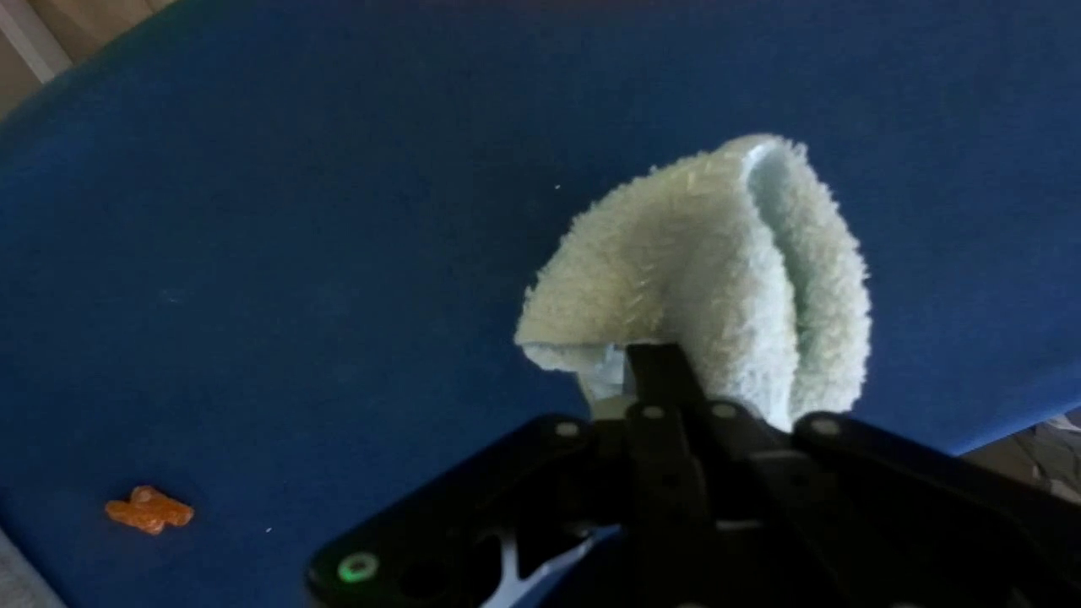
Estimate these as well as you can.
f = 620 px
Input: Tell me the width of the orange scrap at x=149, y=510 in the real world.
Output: 2 cm
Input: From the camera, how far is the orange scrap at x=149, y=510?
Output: 31 cm
